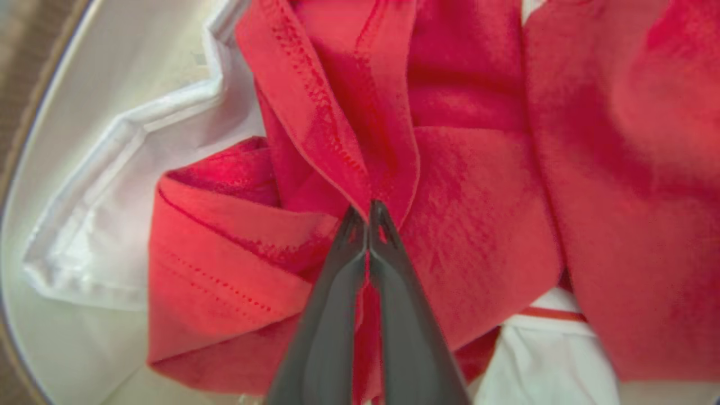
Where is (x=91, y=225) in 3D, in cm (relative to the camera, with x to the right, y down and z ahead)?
(-8.9, 1.1, 8.6)

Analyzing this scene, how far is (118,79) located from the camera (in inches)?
3.30

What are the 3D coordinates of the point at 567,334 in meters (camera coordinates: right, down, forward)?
(0.077, 0.052, 0.097)

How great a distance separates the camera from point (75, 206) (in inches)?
3.22

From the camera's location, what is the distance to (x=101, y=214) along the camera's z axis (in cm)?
8.8

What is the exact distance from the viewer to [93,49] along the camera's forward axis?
7.5 cm

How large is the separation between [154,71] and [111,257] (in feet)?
0.218

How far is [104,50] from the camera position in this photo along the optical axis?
0.254ft

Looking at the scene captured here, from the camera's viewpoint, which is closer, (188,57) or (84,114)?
(84,114)

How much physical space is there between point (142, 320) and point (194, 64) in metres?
0.100

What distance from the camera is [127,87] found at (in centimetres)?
8.7

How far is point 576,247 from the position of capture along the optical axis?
0.305ft

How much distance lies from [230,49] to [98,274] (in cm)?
9.8

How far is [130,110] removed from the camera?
90 millimetres

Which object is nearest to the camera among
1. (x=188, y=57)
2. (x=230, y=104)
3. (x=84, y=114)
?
(x=84, y=114)

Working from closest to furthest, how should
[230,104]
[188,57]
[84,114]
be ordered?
[84,114] < [188,57] < [230,104]

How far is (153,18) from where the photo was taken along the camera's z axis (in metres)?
0.085

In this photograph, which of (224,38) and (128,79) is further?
(224,38)

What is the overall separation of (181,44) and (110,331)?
0.344 ft

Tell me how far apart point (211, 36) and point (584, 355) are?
184 mm

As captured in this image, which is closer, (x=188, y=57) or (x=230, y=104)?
(x=188, y=57)

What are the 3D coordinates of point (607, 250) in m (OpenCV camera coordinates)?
(0.084, 0.019, 0.090)
